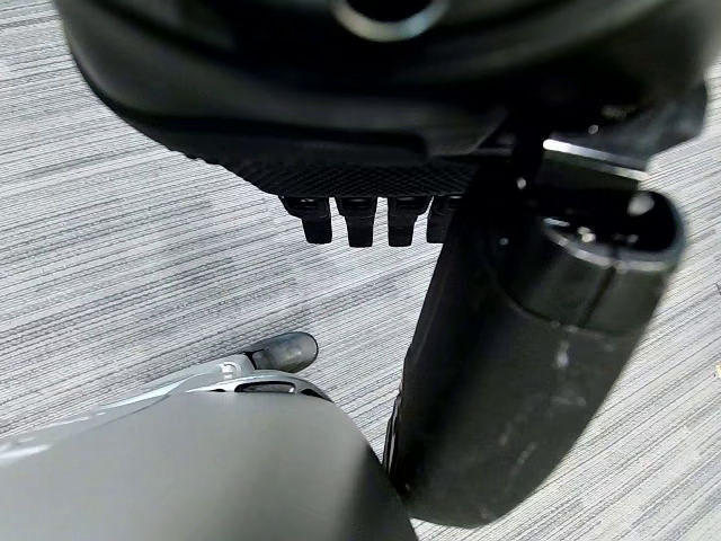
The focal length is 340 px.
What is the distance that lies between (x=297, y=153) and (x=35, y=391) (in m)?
0.650

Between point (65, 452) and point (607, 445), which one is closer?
point (65, 452)

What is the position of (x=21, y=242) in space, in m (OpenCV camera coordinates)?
(-0.524, -0.060, 0.496)

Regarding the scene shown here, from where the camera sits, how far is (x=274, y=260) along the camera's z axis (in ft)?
1.922

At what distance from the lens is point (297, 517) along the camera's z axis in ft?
0.265

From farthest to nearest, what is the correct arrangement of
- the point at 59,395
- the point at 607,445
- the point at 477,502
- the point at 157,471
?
the point at 607,445 → the point at 59,395 → the point at 157,471 → the point at 477,502

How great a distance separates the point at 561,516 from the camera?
0.652 meters

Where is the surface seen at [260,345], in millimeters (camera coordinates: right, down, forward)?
(-187, 98, 544)

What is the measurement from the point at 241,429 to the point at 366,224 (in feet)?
0.364

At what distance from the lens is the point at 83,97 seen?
0.552 m

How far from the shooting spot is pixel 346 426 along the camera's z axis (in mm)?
132

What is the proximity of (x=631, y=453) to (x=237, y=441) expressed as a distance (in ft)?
2.903

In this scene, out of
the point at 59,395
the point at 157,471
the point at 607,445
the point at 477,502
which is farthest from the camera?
the point at 607,445

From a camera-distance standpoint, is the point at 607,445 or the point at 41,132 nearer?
the point at 41,132

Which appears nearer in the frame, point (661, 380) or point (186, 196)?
point (186, 196)

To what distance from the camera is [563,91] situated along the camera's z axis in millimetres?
48

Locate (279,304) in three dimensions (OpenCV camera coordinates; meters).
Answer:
(-0.166, 0.035, 0.577)

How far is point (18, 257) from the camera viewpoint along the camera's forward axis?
0.492 meters

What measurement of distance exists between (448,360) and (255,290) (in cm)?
55.2

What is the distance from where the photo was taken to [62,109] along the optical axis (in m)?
0.540

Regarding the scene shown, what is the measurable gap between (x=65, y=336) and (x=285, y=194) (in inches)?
23.46

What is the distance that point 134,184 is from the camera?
1.798ft

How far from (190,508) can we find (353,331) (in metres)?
0.521
